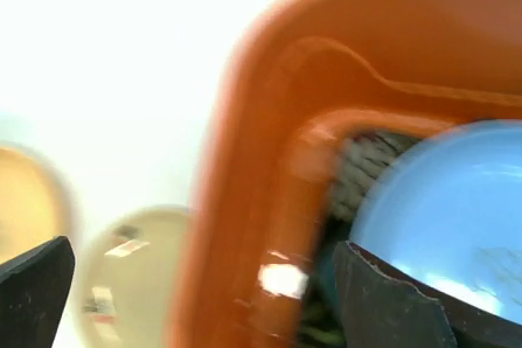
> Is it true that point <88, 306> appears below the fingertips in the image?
Yep.
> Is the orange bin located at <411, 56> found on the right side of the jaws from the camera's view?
Yep
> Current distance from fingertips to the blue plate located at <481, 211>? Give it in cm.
I'd put it at 23.0 cm.
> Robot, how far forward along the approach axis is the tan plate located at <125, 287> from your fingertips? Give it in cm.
About 12.0 cm.
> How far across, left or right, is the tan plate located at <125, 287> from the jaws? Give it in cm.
It comes to 8.2 cm left.
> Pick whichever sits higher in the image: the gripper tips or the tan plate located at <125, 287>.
In the image, the gripper tips appear higher than the tan plate located at <125, 287>.
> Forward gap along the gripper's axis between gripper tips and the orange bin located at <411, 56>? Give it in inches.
7.4 in.
